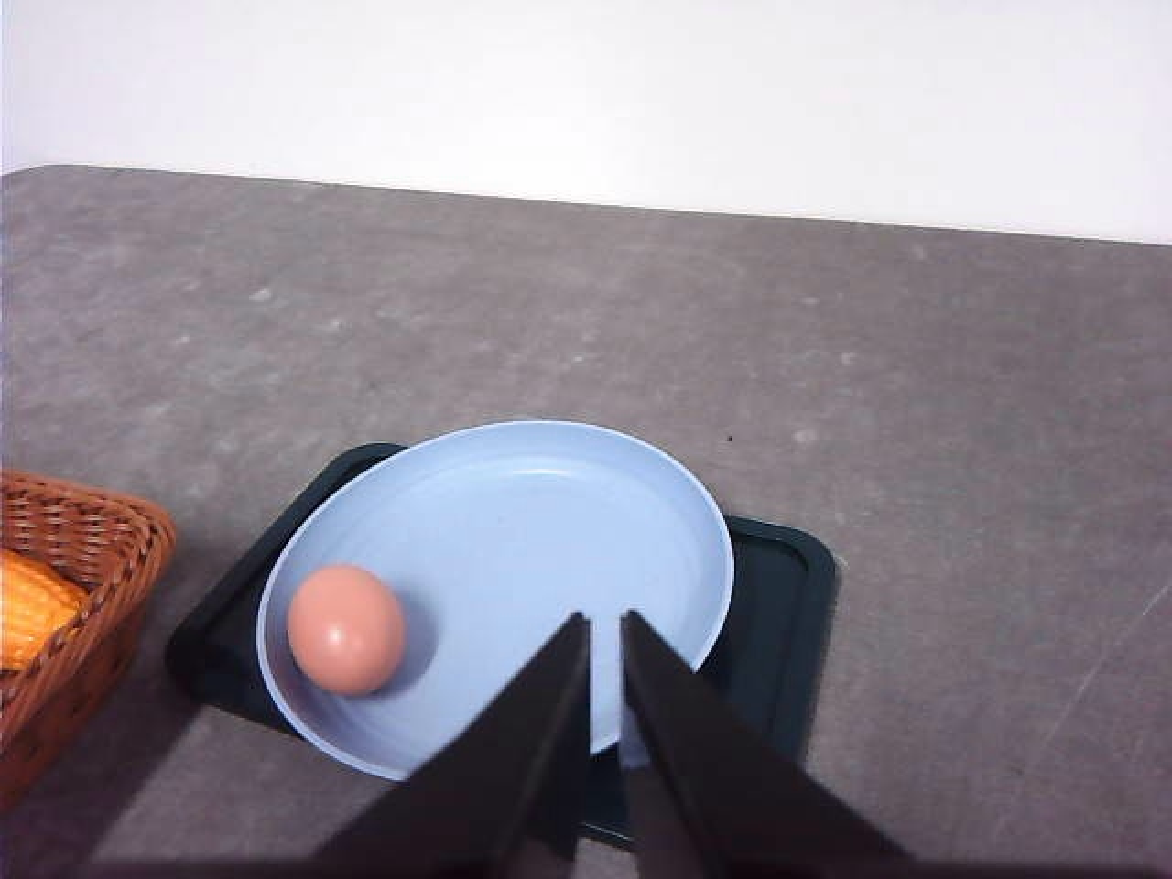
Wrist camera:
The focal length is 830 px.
[request] Which side of the corn, right or left as the camera sees it, would you poke so that it slides closer to the egg seen at [348, 632]? Format: JSON
[reply] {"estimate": "left"}
[request] Is the list [the egg seen at [348, 632], the corn] already sorted by image x from smallest to largest, with x growing rightward? Format: JSON
[reply] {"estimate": "no"}
[request] If arms enter from the left and right edges of the photo and the nearer arm always does the grasp, should the left arm take the wicker basket seen at [112, 541]? Format: JSON
[reply] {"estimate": "yes"}
[request] Which vertical line of a 3x3 composition grid lies closer to the wicker basket seen at [112, 541]: right or left? Format: JSON
[reply] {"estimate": "left"}
